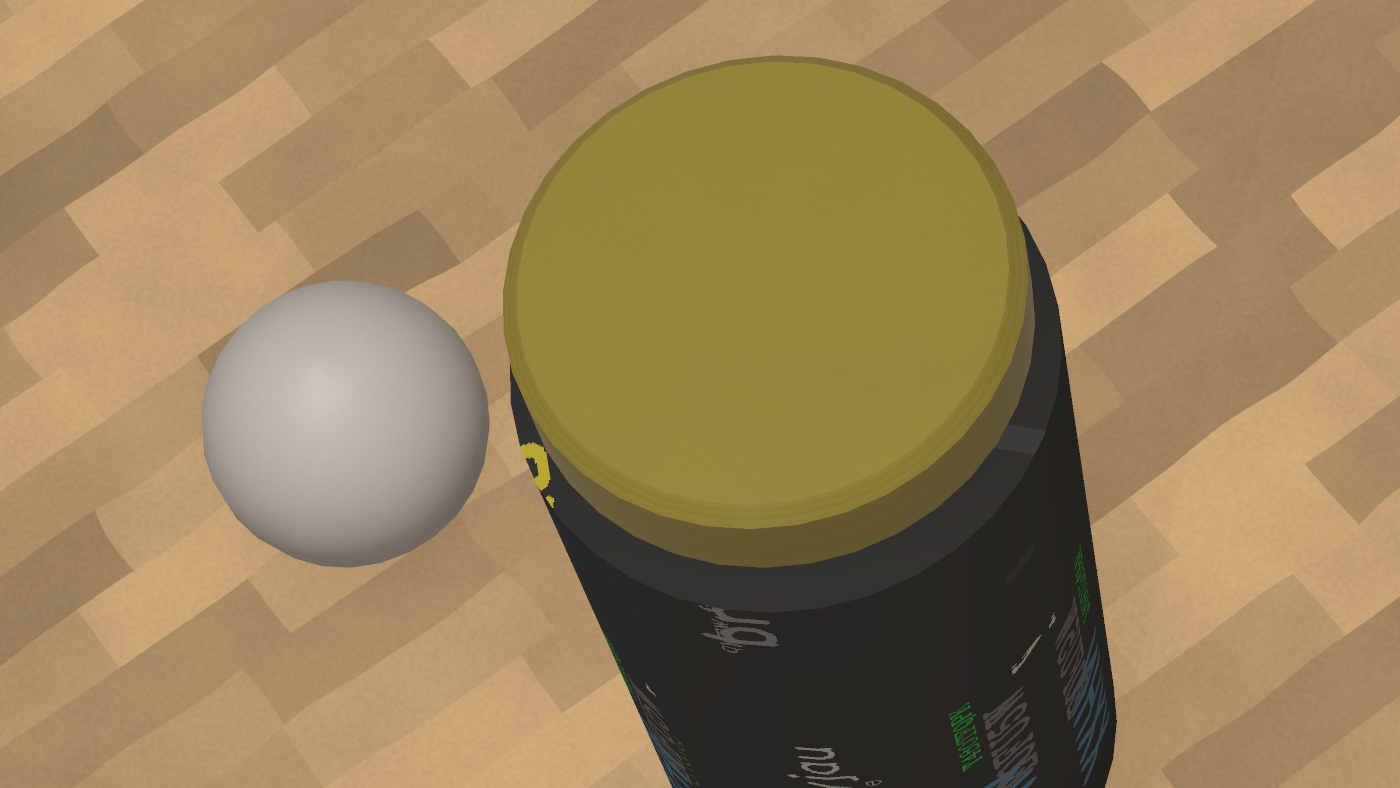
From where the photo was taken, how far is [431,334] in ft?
1.922

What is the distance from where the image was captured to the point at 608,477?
0.445 m

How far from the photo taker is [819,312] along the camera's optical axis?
1.474 feet

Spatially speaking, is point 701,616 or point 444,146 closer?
point 701,616

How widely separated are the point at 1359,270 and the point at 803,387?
184mm

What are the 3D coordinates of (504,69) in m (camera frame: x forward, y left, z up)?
(0.644, 0.032, 0.052)

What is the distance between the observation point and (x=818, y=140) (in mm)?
459

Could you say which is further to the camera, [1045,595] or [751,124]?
[1045,595]

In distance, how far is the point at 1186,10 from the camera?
63.0cm

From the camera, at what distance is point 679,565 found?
18.00 inches

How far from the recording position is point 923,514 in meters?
0.450

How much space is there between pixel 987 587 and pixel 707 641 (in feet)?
0.111

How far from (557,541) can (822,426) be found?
0.168m

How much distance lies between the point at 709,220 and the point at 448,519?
14.7cm

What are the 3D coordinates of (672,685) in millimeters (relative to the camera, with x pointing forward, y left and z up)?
(492, 3, -36)

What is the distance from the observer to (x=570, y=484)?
1.505 feet

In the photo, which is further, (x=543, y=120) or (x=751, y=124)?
(x=543, y=120)
